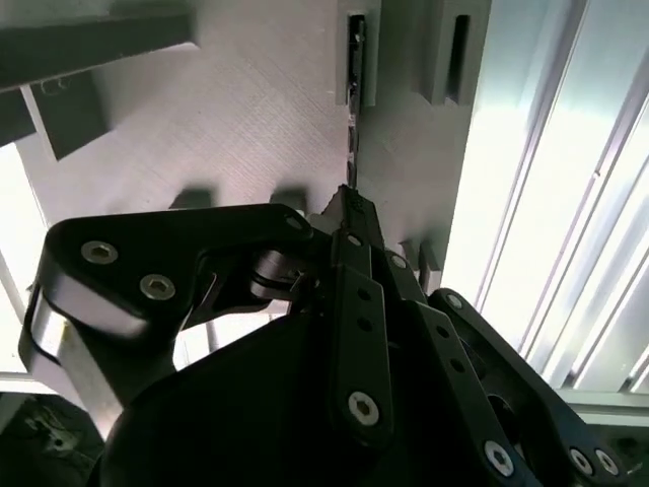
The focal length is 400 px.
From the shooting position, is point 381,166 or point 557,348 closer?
point 381,166

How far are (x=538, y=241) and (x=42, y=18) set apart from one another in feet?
0.814

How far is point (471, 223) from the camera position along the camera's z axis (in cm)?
20.6

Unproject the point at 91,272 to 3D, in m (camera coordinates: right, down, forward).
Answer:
(-0.042, 0.006, 0.073)

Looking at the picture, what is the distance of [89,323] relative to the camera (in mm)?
74

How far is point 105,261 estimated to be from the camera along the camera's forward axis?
0.076 meters

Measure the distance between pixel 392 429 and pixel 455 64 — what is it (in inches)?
5.14

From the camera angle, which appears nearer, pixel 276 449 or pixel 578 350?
pixel 276 449

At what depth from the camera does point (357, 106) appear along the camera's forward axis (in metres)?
0.149

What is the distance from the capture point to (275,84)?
168 mm

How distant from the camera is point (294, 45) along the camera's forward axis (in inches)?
6.30

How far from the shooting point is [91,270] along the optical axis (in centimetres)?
7.3

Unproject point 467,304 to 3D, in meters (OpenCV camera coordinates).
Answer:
(0.046, 0.020, 0.126)

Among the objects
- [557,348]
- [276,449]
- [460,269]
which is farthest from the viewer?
[557,348]

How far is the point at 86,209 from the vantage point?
0.663ft

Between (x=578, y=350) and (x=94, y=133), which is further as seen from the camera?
(x=578, y=350)

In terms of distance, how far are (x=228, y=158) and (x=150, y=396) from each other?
0.460 ft

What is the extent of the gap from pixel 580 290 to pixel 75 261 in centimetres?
24.8

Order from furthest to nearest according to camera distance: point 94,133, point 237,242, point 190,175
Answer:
1. point 190,175
2. point 94,133
3. point 237,242

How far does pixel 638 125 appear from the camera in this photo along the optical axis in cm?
17.8

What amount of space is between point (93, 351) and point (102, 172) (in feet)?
0.475

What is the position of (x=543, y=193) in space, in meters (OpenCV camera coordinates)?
(0.108, -0.023, 0.196)

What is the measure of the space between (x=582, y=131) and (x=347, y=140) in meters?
0.107
